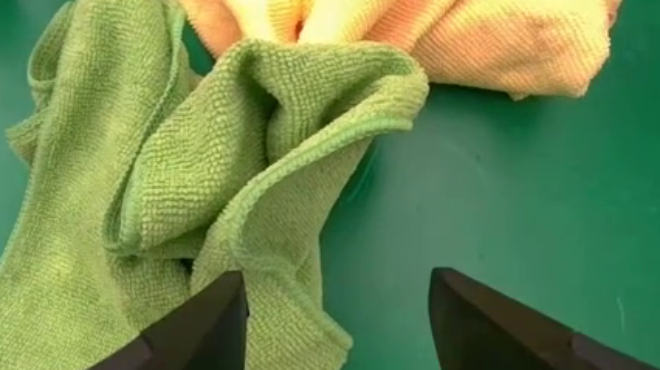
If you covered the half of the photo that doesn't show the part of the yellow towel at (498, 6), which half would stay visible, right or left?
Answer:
Right
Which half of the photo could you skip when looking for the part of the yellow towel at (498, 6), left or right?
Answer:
Left
